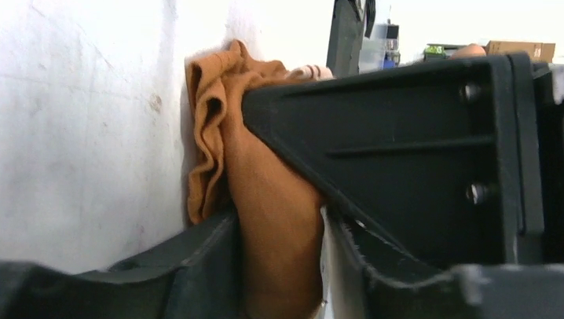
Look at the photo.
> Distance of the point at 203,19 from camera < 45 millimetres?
Nope
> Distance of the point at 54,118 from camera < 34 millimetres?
Nope
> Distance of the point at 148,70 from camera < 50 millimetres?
Nope
